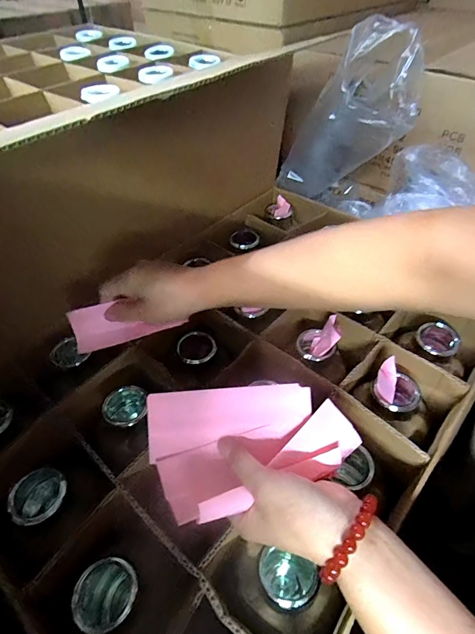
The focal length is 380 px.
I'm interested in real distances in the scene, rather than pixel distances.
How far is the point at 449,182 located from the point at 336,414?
1.683 ft

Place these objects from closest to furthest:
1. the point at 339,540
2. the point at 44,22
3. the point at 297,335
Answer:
the point at 339,540 < the point at 297,335 < the point at 44,22

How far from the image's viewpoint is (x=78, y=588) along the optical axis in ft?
1.010

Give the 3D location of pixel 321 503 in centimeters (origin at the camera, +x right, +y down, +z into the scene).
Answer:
(5.9, 12.9, 26.3)

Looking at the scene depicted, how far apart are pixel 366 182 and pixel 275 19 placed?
1.276ft

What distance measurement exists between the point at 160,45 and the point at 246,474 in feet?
2.680

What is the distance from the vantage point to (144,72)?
0.636 meters

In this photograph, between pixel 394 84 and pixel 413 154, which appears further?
pixel 413 154

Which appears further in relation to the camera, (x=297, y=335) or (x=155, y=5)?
(x=155, y=5)

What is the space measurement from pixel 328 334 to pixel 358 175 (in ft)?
1.510

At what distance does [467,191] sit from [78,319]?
629mm

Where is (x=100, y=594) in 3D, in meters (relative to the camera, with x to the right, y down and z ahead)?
(-0.111, 0.226, 0.309)

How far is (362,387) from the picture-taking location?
0.509 m

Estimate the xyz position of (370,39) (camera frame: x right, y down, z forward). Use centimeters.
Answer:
(20.3, -42.5, 58.1)

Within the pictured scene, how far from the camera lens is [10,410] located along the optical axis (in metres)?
0.429

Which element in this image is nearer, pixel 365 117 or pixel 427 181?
pixel 365 117

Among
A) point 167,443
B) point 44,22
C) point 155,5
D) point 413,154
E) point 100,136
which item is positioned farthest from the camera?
point 44,22

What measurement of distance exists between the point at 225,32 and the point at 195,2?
0.090 meters

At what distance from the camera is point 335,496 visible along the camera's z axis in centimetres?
27.5

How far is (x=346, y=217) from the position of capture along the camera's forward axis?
2.260 ft

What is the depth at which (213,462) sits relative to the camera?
312 mm

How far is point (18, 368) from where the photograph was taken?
1.469 ft

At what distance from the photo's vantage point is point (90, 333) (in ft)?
1.358
